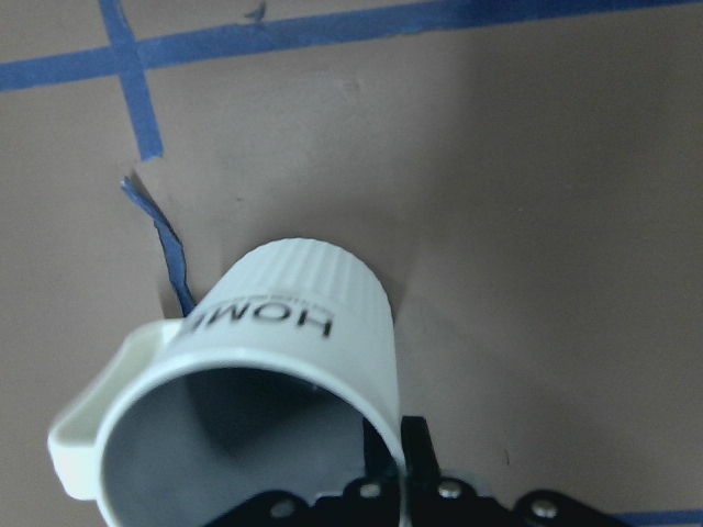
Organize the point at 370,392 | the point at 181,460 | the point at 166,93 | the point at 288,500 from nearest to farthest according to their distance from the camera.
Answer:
the point at 288,500, the point at 370,392, the point at 181,460, the point at 166,93

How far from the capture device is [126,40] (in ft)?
0.612

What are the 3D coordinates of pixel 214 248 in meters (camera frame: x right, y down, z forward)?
(-0.059, -0.007, 0.216)

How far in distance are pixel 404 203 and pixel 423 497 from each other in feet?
0.393

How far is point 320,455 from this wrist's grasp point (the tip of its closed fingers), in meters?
0.050

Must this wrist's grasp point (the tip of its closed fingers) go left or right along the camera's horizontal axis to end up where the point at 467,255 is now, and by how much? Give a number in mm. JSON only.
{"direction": "right", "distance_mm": 34}

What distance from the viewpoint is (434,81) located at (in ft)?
0.611

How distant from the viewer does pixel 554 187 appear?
19.8cm

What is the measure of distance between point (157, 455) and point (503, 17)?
0.188 m

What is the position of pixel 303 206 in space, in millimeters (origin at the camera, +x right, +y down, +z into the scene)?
(-21, -24, 207)

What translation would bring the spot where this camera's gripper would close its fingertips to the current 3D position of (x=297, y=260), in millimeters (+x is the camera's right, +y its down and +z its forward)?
(-33, -59, 24)

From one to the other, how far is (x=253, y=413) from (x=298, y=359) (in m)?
0.094

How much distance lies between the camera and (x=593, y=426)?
0.239 m

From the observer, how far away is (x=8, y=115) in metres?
0.199

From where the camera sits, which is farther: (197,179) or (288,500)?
(197,179)

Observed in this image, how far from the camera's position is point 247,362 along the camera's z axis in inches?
5.00

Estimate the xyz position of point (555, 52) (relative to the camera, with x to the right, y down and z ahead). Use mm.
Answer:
(71, -76, 180)

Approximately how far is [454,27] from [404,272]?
95 mm

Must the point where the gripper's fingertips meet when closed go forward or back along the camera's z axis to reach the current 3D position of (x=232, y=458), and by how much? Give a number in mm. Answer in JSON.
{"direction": "forward", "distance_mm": 30}

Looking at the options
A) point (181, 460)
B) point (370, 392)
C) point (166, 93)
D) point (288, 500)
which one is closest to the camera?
point (288, 500)

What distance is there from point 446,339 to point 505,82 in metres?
0.108

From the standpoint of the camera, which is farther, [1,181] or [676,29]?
[1,181]

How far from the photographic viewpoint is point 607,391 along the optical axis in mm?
231

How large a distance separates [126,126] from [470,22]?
0.441 feet

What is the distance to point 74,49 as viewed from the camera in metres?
0.189

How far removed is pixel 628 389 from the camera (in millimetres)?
230
